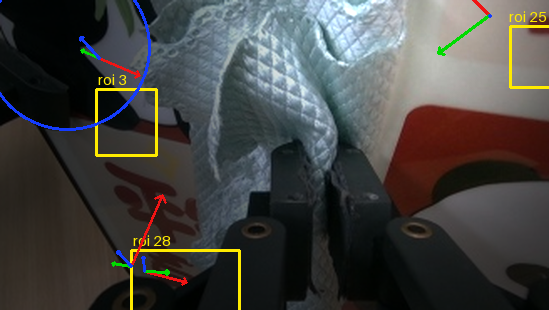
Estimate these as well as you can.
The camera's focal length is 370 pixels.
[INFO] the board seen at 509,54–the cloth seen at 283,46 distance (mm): 48
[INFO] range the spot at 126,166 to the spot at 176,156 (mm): 35
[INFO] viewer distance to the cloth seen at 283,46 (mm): 83
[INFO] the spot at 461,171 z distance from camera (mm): 96
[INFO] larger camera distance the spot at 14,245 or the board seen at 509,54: spot at 14,245
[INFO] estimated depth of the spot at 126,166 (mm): 167
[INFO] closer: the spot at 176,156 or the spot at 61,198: spot at 176,156
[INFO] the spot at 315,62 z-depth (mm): 83
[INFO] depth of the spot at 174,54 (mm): 86
